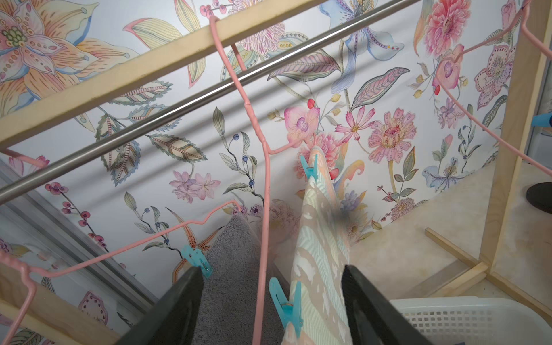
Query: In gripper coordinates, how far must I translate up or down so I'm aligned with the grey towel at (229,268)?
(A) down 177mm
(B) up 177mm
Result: (A)
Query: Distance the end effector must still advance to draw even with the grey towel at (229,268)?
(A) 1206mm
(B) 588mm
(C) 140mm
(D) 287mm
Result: (C)
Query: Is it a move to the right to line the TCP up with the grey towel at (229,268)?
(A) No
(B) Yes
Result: (A)
